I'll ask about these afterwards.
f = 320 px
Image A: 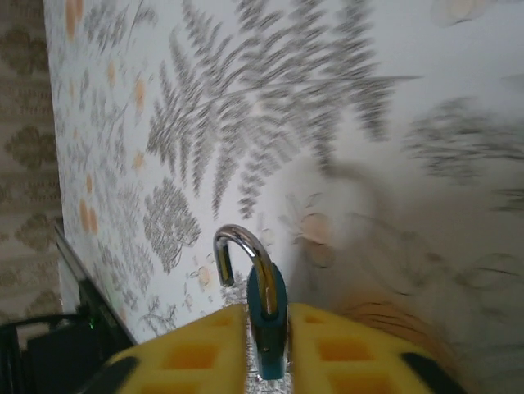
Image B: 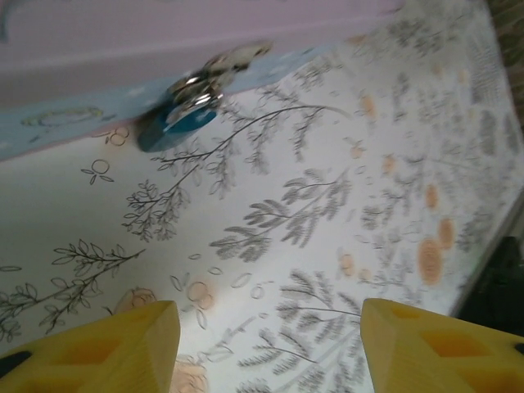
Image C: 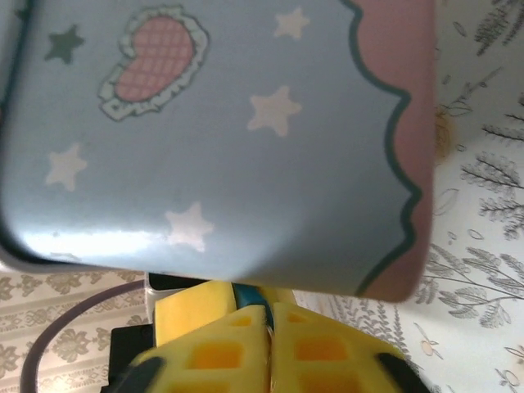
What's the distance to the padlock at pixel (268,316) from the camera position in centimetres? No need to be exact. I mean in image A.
9
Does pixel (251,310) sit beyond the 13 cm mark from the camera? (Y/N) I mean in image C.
N
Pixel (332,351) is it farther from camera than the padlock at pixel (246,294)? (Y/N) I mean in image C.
N
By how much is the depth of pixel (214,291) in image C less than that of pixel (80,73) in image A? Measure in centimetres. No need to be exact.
20
